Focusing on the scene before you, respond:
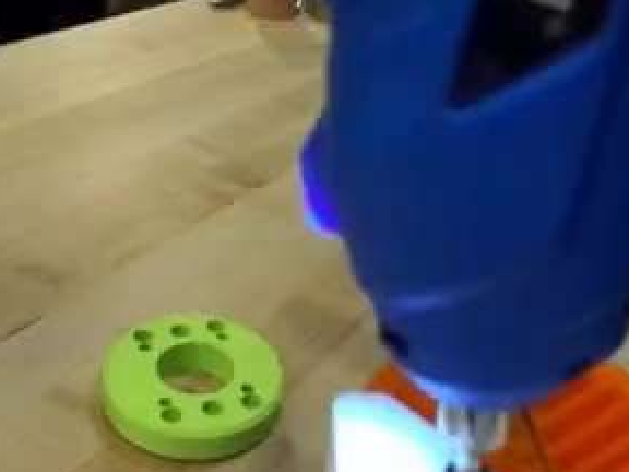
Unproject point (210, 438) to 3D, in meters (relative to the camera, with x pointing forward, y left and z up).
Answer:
(0.339, 0.045, -0.088)

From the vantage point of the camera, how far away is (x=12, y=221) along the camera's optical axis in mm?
477

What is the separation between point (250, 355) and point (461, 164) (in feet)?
0.983

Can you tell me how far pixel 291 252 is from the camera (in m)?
0.499

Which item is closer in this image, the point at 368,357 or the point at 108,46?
the point at 368,357

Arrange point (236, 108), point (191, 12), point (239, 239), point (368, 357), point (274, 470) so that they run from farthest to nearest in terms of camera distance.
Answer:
point (191, 12), point (236, 108), point (239, 239), point (368, 357), point (274, 470)

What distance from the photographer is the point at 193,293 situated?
0.449 m

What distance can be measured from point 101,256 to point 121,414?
0.146 m

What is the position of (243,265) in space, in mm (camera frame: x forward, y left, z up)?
(479, 43, -18)

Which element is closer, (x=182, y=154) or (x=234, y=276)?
(x=234, y=276)

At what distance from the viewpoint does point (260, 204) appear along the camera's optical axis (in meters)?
0.540

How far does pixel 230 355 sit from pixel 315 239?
0.154 meters

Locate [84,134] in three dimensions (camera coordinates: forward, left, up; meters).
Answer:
(0.581, 0.168, 0.073)

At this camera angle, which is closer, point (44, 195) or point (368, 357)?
point (368, 357)

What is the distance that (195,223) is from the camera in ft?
1.671

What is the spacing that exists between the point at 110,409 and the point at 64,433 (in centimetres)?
2.4

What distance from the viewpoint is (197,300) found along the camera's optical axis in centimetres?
44.4

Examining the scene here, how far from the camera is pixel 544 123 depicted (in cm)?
8.9

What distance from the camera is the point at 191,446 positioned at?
340 millimetres

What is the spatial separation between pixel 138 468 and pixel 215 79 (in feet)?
1.413

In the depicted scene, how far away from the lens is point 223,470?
0.346m

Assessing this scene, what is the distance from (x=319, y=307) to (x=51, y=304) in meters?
0.149

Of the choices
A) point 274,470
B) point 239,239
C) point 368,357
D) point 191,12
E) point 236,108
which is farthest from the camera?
point 191,12
